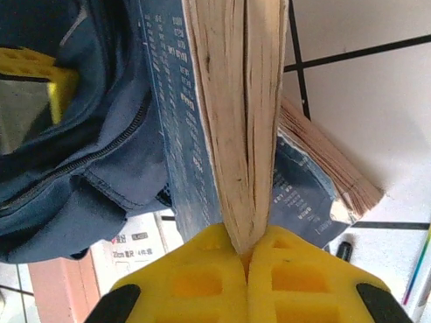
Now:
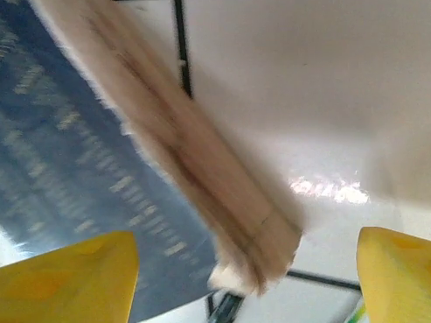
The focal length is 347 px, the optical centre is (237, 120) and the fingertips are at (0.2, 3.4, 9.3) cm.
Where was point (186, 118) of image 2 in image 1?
[306, 123]
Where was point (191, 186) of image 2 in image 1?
[315, 157]
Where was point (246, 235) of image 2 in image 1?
[348, 183]
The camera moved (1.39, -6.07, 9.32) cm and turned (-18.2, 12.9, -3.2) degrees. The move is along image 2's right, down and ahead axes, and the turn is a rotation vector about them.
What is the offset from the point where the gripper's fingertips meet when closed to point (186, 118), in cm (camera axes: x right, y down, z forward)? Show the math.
Match in image 1: (306, 123)
Lens distortion: small
Corrected for the turn = (306, 123) rotated by (18.2, -12.9, 3.2) degrees = (231, 12)
Parallax in y = 12 - 118 = -106 px
Pixels from centre = 12 - 120 = -108 px
Depth = (focal length × move down - pixels from centre × move ahead) / parallax = (347 × (-6.07) - (-108) × 9.32) / (-106) = (-2106.29 - (-1006.56)) / (-106) = -1099.73 / (-106) = 10.4 cm
Right of the camera = (x - centre x) × depth / focal length = (186 - 237) × 10.4 / 347 = -1.5 cm
Down from the camera = (y - centre y) × depth / focal length = (118 - 120) × 10.4 / 347 = -0.1 cm
From the fingertips = (right, down, depth) - fingertips = (-1.5, -0.1, 10.4) - (0.2, 3.4, 9.3) = (-1.7, -3.5, 1.1) cm
Is that point where the fingertips would close? no
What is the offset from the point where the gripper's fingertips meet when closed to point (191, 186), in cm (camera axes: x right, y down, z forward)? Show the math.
Match in image 1: (315, 157)
Lens distortion: small
Corrected for the turn = (315, 157) rotated by (18.2, -12.9, 3.2) degrees = (237, 48)
Parallax in y = 48 - 186 = -138 px
Pixels from centre = 48 - 120 = -72 px
Depth = (focal length × move down - pixels from centre × move ahead) / parallax = (347 × (-6.07) - (-72) × 9.32) / (-138) = (-2106.29 - (-671.04)) / (-138) = -1435.25 / (-138) = 10.4 cm
Right of the camera = (x - centre x) × depth / focal length = (191 - 237) × 10.4 / 347 = -1.4 cm
Down from the camera = (y - centre y) × depth / focal length = (186 - 120) × 10.4 / 347 = 2.0 cm
From the fingertips = (right, down, depth) - fingertips = (-1.4, 2.0, 10.4) - (0.2, 3.4, 9.3) = (-1.6, -1.4, 1.1) cm
Is that point where the fingertips would close? no
